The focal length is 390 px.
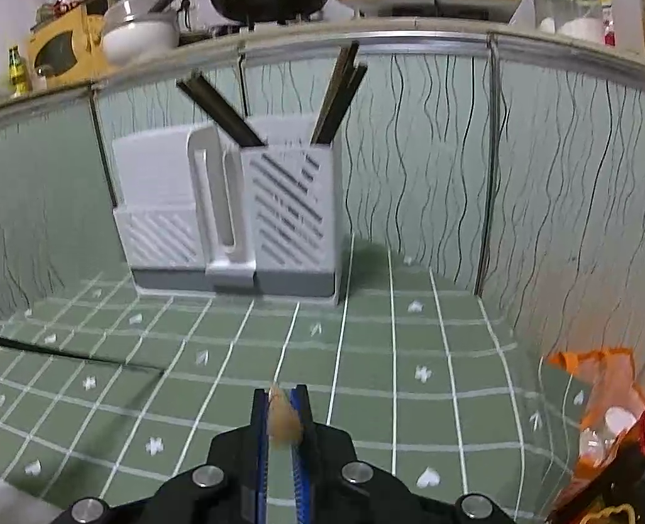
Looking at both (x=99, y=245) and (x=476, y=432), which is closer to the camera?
(x=476, y=432)

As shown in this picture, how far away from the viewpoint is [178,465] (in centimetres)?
22.6

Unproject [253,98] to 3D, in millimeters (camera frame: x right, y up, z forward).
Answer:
(-124, 318, 689)

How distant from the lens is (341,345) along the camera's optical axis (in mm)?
341

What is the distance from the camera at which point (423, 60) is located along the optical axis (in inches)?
21.92

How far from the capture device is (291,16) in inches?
34.00

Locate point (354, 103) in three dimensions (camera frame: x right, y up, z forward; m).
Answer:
(0.060, 0.275, 0.633)

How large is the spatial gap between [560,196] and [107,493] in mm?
706

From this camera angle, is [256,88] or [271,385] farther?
[256,88]

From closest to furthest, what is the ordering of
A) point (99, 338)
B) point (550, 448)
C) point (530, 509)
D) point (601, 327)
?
point (530, 509), point (550, 448), point (99, 338), point (601, 327)

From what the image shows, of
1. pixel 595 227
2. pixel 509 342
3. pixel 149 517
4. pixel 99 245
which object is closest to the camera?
pixel 149 517

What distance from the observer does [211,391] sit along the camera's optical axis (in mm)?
291

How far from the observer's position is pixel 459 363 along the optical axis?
0.313m

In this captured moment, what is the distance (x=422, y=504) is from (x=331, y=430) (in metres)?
0.034

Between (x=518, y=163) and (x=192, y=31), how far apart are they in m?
0.875

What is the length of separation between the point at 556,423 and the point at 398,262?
272 mm

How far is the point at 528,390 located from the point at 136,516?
30.3cm

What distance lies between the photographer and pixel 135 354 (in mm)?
331

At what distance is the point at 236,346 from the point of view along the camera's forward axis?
0.341 metres

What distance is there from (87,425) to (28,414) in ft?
0.241

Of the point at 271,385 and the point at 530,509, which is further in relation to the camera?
the point at 271,385

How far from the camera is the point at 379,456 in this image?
0.236 meters

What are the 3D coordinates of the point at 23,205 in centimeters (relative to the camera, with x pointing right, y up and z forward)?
(-66.5, 15.2, 67.9)
